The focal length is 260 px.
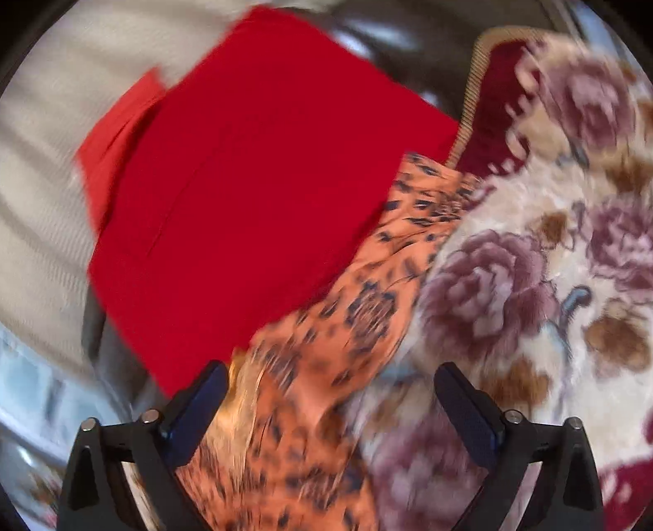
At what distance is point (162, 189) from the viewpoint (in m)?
0.414

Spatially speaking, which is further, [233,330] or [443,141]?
[233,330]

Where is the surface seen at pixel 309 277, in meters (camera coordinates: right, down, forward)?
(-0.024, 0.017, 0.368)

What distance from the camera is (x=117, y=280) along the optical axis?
1.609 ft

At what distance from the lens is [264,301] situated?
39.8cm

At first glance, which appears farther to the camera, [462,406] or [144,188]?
[144,188]

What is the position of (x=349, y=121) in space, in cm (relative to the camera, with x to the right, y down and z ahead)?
(3.3, -21.5, 33.6)

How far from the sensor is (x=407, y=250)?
0.811ft

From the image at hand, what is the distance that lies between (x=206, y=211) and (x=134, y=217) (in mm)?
222

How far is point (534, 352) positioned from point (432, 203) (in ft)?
0.660

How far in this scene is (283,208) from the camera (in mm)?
369

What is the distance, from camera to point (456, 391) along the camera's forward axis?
0.294ft

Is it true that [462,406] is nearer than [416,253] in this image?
Yes

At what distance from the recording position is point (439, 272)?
8.06 inches

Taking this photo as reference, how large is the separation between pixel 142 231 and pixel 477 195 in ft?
1.962

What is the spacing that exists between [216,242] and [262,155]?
0.164 meters

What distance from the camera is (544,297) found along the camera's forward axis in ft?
0.397

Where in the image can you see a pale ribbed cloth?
(31,194)
